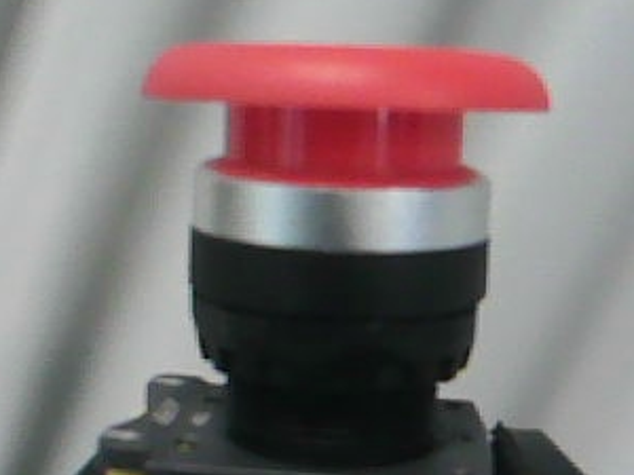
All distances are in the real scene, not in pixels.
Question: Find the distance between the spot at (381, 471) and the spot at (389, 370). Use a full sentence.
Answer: The 3D distance between the spot at (381, 471) and the spot at (389, 370) comes to 1.0 cm.

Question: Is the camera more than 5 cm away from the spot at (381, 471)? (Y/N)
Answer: Y

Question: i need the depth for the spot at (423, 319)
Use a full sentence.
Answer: In this image, the depth of the spot at (423, 319) is roughly 9.7 cm.

